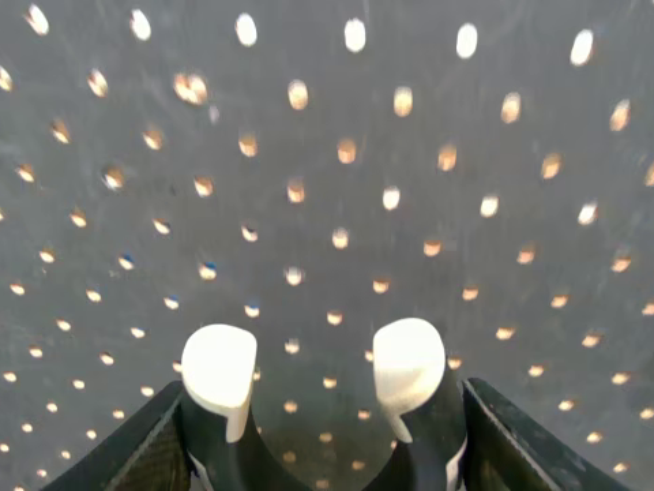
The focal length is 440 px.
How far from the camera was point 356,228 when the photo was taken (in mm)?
124

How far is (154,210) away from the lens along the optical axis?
4.98 inches

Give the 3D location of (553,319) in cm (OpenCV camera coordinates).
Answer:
(6.7, 2.2, 13.2)

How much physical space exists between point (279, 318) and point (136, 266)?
0.154 ft

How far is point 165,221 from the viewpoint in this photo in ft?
0.419

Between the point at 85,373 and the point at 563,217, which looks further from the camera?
the point at 85,373

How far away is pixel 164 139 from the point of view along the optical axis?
0.118m

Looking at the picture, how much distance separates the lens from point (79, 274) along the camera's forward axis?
0.451 ft

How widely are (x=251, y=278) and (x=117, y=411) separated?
0.083m

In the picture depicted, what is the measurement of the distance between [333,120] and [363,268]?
43mm

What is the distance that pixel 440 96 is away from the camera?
10.8 centimetres

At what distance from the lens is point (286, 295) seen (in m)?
0.135

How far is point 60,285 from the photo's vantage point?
0.140 m

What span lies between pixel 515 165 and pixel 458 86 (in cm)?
2.5

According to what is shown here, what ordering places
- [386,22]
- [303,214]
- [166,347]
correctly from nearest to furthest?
1. [386,22]
2. [303,214]
3. [166,347]

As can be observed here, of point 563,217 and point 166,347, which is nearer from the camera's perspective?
point 563,217

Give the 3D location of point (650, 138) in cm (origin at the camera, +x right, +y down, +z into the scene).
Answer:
(7.9, -2.6, 10.9)
